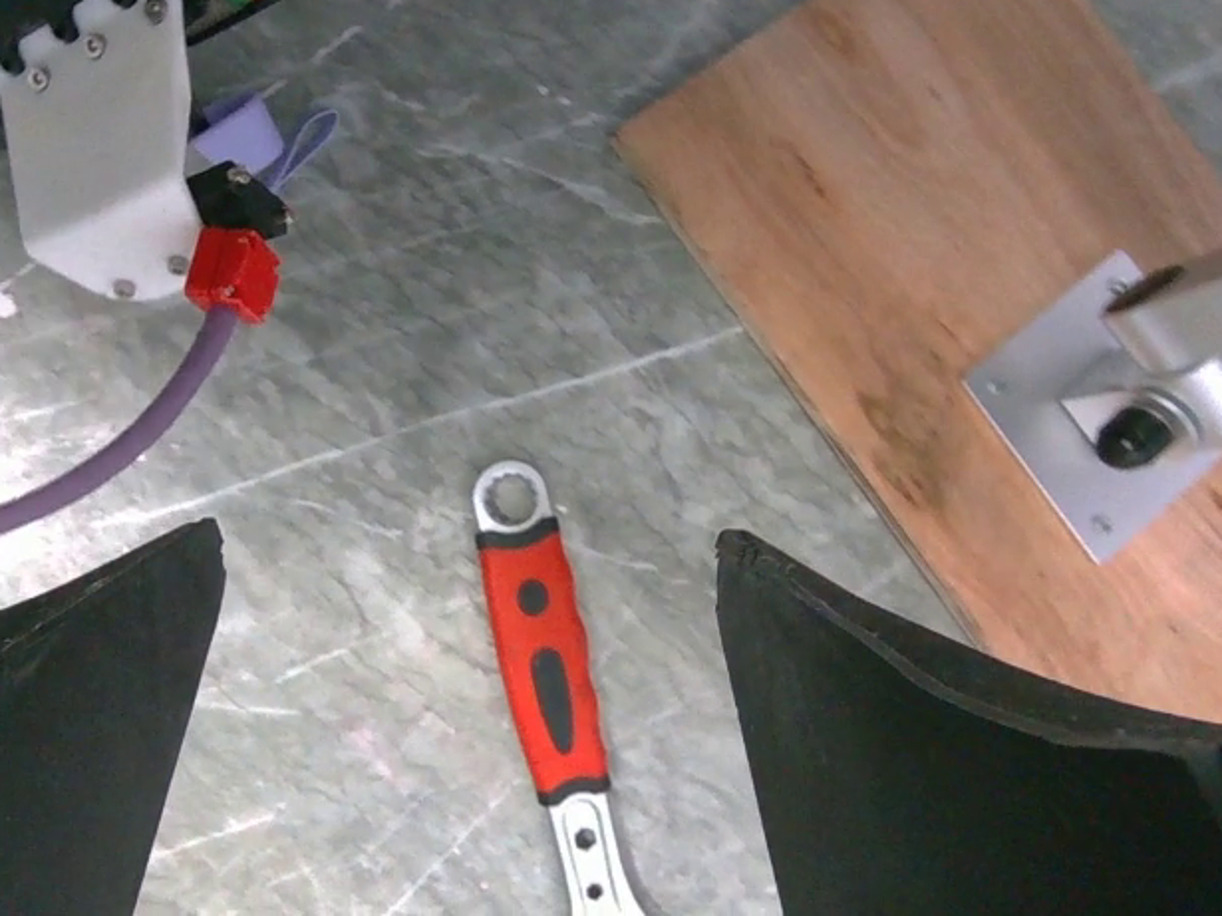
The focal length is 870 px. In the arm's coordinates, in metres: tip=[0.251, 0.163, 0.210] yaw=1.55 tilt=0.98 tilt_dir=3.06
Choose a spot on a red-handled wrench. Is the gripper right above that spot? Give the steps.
Red-handled wrench: at (545, 656)
Spot straight below the gripper: (435, 533)
Offset right in the picture ~ 0.043 m
Offset up in the picture ~ -0.047 m
Picture right, in the arm's axes = (cos(yaw), sin(yaw)) = (cos(1.55), sin(1.55)) = (0.021, 1.000)
Picture up, in the arm's axes = (-sin(yaw), cos(yaw)) = (-1.000, 0.021)
Move = offset right * picture right + offset up * picture up = 0.043 * (0.021, 1.000) + (-0.047) * (-1.000, 0.021) = (0.048, 0.042) m
Target = tip + move = (0.251, 0.163) + (0.048, 0.042) = (0.299, 0.205) m
Length of the move = sqrt(0.048**2 + 0.042**2) = 0.064 m
Lined up (within 0.02 m)? 0.064 >= 0.02, so no
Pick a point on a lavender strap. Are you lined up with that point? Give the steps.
Lavender strap: at (271, 138)
Spot straight below the gripper: (435, 533)
Offset right in the picture ~ -0.068 m
Offset up in the picture ~ 0.158 m
Picture right, in the arm's axes = (cos(yaw), sin(yaw)) = (cos(1.55), sin(1.55)) = (0.021, 1.000)
Picture up, in the arm's axes = (-sin(yaw), cos(yaw)) = (-1.000, 0.021)
Move = offset right * picture right + offset up * picture up = -0.068 * (0.021, 1.000) + 0.158 * (-1.000, 0.021) = (-0.159, -0.065) m
Target = tip + move = (0.251, 0.163) + (-0.159, -0.065) = (0.092, 0.098) m
Length of the move = sqrt((-0.159)**2 + (-0.065)**2) = 0.172 m
Lined up (within 0.02 m)? 0.172 >= 0.02, so no
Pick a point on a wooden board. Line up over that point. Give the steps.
Wooden board: at (928, 261)
Spot straight below the gripper: (435, 533)
Offset right in the picture ~ 0.212 m
Offset up in the picture ~ 0.118 m
Picture right, in the arm's axes = (cos(yaw), sin(yaw)) = (cos(1.55), sin(1.55)) = (0.021, 1.000)
Picture up, in the arm's axes = (-sin(yaw), cos(yaw)) = (-1.000, 0.021)
Move = offset right * picture right + offset up * picture up = 0.212 * (0.021, 1.000) + 0.118 * (-1.000, 0.021) = (-0.114, 0.214) m
Target = tip + move = (0.251, 0.163) + (-0.114, 0.214) = (0.137, 0.377) m
Length of the move = sqrt((-0.114)**2 + 0.214**2) = 0.242 m
Lined up before the move (within 0.02 m)? 0.242 >= 0.02, so no
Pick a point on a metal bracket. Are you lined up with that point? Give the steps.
Metal bracket: at (1099, 428)
Spot straight below the gripper: (435, 533)
Offset right in the picture ~ 0.274 m
Offset up in the picture ~ 0.045 m
Picture right, in the arm's axes = (cos(yaw), sin(yaw)) = (cos(1.55), sin(1.55)) = (0.021, 1.000)
Picture up, in the arm's axes = (-sin(yaw), cos(yaw)) = (-1.000, 0.021)
Move = offset right * picture right + offset up * picture up = 0.274 * (0.021, 1.000) + 0.045 * (-1.000, 0.021) = (-0.039, 0.275) m
Target = tip + move = (0.251, 0.163) + (-0.039, 0.275) = (0.212, 0.438) m
Length of the move = sqrt((-0.039)**2 + 0.275**2) = 0.278 m
Lined up (within 0.02 m)? 0.278 >= 0.02, so no
